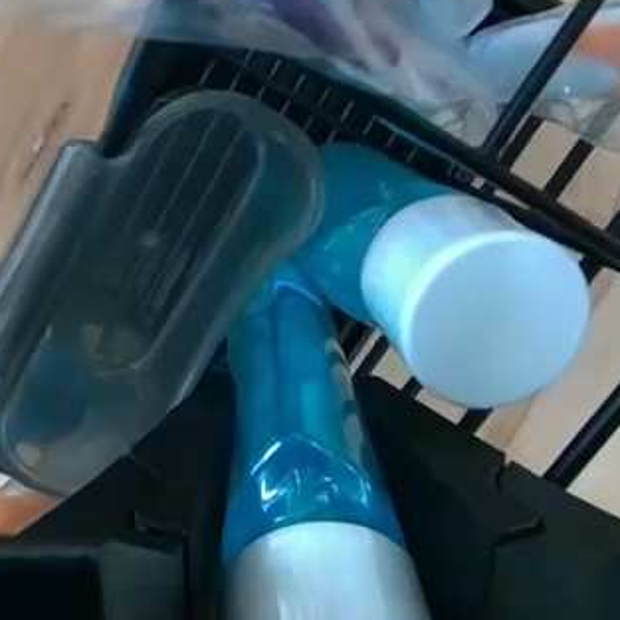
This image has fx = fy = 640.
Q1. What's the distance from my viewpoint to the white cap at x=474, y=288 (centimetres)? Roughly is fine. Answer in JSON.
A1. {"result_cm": 7}

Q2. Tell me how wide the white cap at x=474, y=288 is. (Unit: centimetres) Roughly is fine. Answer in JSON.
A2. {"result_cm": 3}

